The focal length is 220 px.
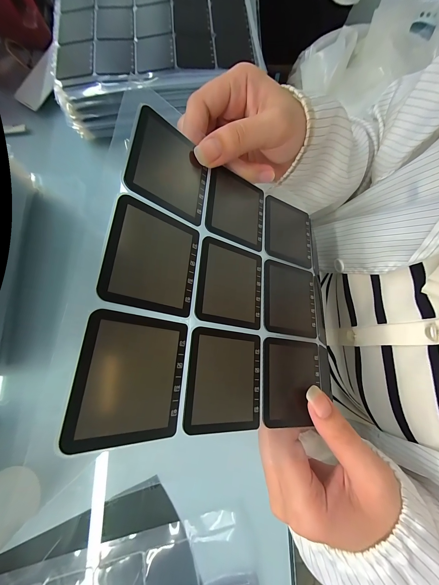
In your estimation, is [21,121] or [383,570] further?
[21,121]

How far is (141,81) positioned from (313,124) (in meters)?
0.265

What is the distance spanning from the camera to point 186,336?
126mm

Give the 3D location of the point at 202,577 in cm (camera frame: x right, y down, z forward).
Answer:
(-1.8, 30.2, 23.8)

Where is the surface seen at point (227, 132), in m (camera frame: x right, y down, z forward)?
(0.005, -0.105, 0.147)

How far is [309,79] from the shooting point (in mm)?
702

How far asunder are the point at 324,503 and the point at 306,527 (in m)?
0.016

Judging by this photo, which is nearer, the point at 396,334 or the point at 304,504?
the point at 304,504

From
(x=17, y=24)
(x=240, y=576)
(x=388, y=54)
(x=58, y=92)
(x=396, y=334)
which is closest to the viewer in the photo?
(x=396, y=334)

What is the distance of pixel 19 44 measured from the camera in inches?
15.41

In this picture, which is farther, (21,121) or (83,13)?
(21,121)

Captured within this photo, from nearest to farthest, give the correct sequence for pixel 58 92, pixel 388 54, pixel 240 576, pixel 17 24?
pixel 240 576 → pixel 58 92 → pixel 17 24 → pixel 388 54

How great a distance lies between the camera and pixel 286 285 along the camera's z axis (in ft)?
0.574

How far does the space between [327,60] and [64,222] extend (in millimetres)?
920

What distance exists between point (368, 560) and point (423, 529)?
3.7 cm

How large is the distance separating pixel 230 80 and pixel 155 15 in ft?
0.974

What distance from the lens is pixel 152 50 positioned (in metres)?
0.294

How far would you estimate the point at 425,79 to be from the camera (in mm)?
190

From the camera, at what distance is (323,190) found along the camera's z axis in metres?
0.233

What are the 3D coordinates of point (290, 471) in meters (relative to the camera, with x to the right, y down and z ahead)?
(0.043, 0.107, 0.135)

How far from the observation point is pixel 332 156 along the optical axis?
0.204 metres

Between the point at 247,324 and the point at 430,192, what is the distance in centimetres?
19.4

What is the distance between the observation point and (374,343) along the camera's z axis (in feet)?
0.746
